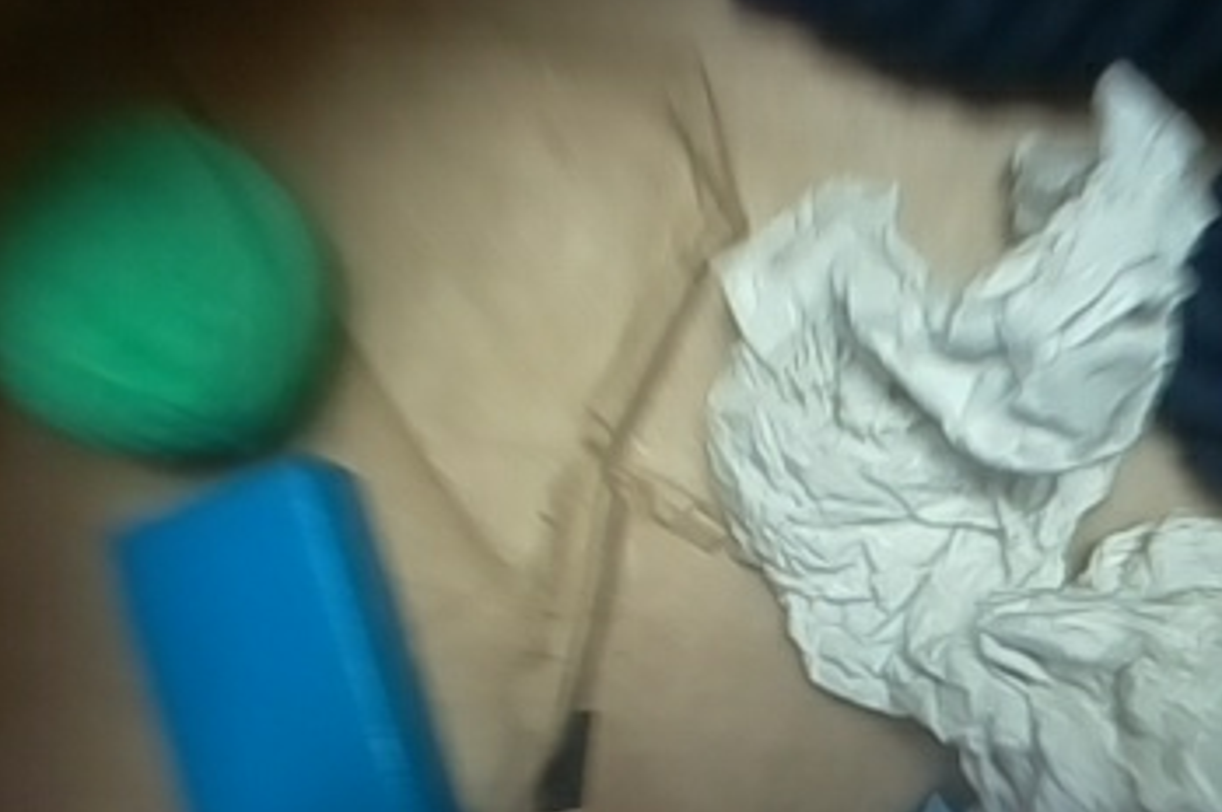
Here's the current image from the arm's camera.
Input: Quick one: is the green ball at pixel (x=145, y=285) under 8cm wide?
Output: Yep
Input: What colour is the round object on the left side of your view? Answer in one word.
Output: Green
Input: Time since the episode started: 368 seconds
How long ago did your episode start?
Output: 368 seconds ago
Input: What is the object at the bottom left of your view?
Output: It is a blue, rectangular block-like object.
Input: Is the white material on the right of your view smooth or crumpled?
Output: It's crumpled
